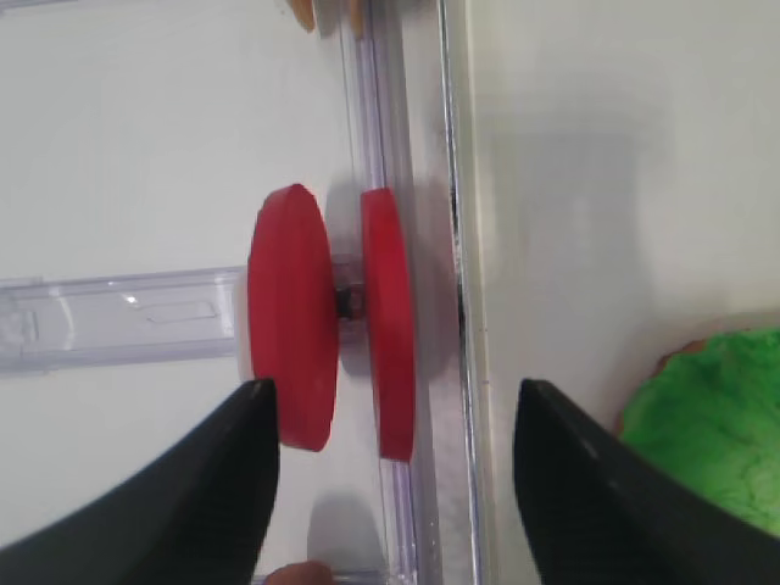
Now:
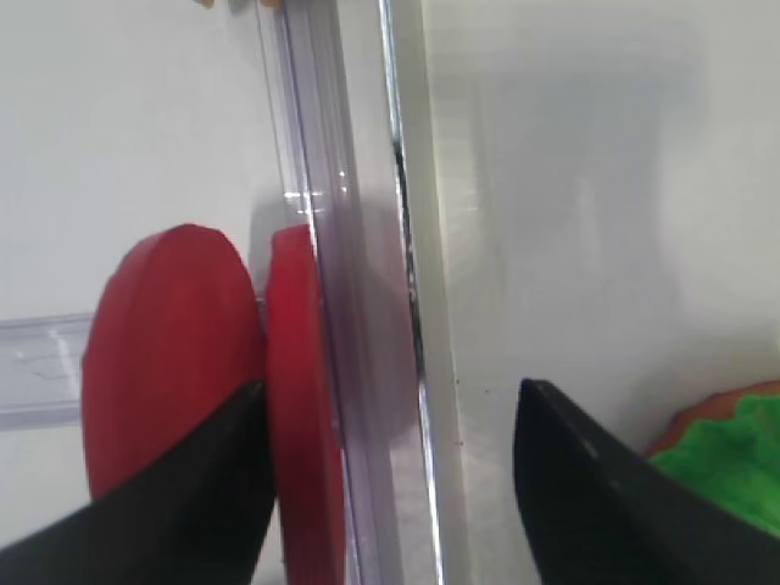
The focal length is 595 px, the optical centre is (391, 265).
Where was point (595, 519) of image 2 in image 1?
on the gripper
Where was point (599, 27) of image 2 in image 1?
[600, 54]
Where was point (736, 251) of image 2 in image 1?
[707, 228]
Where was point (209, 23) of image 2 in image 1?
[303, 46]
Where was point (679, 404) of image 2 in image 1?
[663, 350]
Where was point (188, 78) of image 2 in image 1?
[284, 87]
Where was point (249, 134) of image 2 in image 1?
[329, 131]
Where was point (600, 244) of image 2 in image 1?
[601, 220]
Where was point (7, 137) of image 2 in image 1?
[139, 129]
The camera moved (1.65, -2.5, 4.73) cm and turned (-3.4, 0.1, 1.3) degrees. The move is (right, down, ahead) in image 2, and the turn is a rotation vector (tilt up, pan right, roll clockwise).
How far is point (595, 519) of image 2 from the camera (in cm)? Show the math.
Match in image 1: it moves with the camera, so can't triangulate
Depth by eye ≈ 7.8 cm
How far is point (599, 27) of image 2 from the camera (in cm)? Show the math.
Match in image 1: (600, 54)
Lens distortion: small
With the camera's turn undone = (600, 54) rotated by (3.4, -0.1, -1.3) degrees = (598, 9)
Disparity in y = 9 - 27 = -18 px
Pixels from centre = 9 - 265 = -256 px
Depth = (focal length · move down - pixels from centre · move ahead) / disparity = (595 · (-2.5) - (-256) · 4.73) / (-18) = (-1487.5 - (-1210.88)) / (-18) = -276.62 / (-18) = 15.4 cm
